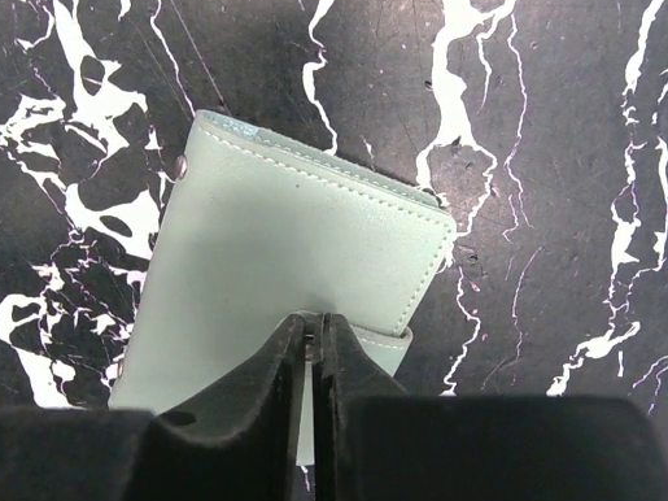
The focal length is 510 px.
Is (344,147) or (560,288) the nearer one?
(344,147)

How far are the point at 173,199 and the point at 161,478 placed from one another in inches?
4.42

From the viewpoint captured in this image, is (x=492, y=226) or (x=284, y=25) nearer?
(x=284, y=25)

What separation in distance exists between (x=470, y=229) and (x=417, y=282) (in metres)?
0.03

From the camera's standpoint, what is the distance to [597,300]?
17.0 centimetres

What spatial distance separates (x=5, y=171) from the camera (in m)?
0.15

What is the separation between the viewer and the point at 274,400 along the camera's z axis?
0.08 metres

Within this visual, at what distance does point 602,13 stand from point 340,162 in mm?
80

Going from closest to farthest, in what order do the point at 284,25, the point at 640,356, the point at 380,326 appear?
the point at 284,25 < the point at 380,326 < the point at 640,356

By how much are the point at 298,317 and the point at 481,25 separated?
3.62 inches

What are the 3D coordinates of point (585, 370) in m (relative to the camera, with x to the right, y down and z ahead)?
(0.091, 0.043, 0.181)

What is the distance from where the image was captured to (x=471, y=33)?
0.14 meters

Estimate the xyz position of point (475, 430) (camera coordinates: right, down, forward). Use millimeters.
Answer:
(9, 12, 32)

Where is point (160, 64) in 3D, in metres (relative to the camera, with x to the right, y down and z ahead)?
(-0.046, -0.050, 0.137)

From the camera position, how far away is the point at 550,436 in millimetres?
32

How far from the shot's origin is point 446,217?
0.15 metres

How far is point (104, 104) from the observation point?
14.1 centimetres

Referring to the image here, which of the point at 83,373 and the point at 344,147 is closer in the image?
the point at 344,147

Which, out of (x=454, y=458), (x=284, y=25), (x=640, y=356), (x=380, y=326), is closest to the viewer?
(x=454, y=458)

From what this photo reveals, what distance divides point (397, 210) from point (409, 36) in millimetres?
46

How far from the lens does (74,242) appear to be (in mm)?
156

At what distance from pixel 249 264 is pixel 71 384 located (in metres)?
0.09

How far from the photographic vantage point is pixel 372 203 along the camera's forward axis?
142 mm
